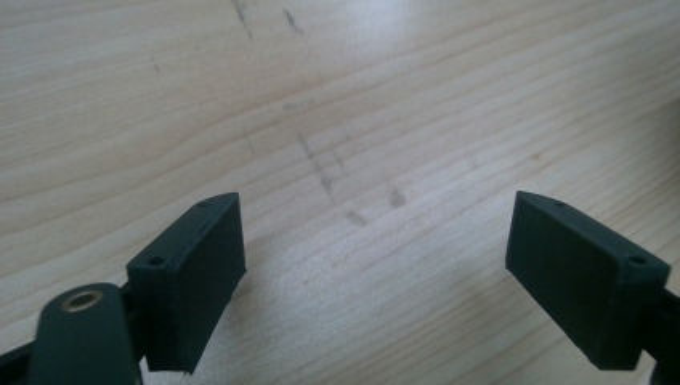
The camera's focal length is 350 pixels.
ok so the spot at pixel (470,278) and the spot at pixel (445,37), which one is further away from the camera in this shot
Options: the spot at pixel (470,278) | the spot at pixel (445,37)
-> the spot at pixel (445,37)
ok so the spot at pixel (401,257) and the spot at pixel (573,141), which one is further away from the camera in this shot
Options: the spot at pixel (573,141) | the spot at pixel (401,257)
-> the spot at pixel (573,141)
ok so the spot at pixel (600,141) and the spot at pixel (499,295), which one is further away from the camera in this shot
Options: the spot at pixel (499,295) | the spot at pixel (600,141)
-> the spot at pixel (600,141)
Compute the depth of the spot at pixel (451,275) in camera coordinates.
Options: 11.2 centimeters | 6.5 centimeters
-> 11.2 centimeters
Give the 3D distance separating the spot at pixel (573,141) and the spot at pixel (451,275).
Options: 5.6 centimeters | 7.9 centimeters
-> 7.9 centimeters
I'm wondering how far the spot at pixel (470,278) is from the spot at pixel (600,141).
Options: 8.4 centimeters | 2.2 centimeters | 4.3 centimeters
-> 8.4 centimeters
